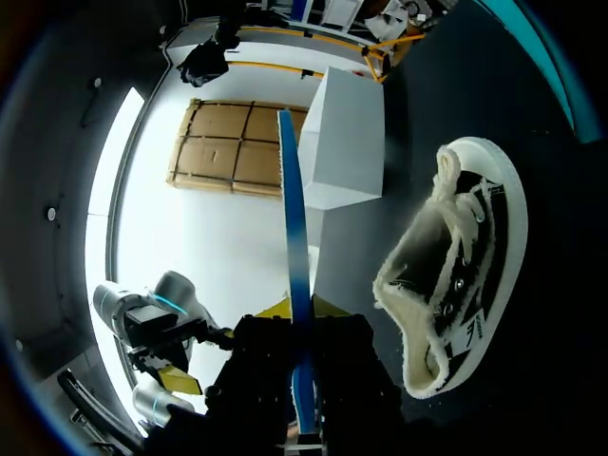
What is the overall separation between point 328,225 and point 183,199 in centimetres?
133.7

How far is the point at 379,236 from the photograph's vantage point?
14.13 inches

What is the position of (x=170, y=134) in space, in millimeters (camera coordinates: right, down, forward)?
(-1246, -846, 1427)

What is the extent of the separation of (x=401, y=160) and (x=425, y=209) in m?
0.21

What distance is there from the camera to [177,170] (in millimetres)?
1347

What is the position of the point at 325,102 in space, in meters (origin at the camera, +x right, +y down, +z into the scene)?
(0.042, -0.243, 0.342)

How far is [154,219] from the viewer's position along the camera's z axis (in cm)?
139.4

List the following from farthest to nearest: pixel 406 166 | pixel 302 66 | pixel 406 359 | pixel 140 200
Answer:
pixel 302 66
pixel 140 200
pixel 406 166
pixel 406 359

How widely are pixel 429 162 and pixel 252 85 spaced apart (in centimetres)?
189.2

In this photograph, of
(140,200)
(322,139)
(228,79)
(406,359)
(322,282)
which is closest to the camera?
(406,359)

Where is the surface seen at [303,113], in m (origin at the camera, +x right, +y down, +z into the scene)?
(-0.004, -0.934, 1.496)

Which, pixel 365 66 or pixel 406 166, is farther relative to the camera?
pixel 365 66

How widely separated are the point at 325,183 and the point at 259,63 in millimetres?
1312

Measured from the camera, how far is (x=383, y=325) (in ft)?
0.94

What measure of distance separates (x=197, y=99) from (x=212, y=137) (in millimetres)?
502

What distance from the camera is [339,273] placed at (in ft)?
1.72

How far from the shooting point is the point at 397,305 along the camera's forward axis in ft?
0.51

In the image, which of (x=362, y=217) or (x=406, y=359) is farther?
(x=362, y=217)

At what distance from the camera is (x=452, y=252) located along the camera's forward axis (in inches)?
4.11

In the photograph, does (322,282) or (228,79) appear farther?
(228,79)

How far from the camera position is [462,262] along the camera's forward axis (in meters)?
0.10

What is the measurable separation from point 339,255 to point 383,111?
1.267ft

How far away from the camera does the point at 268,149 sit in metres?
1.44
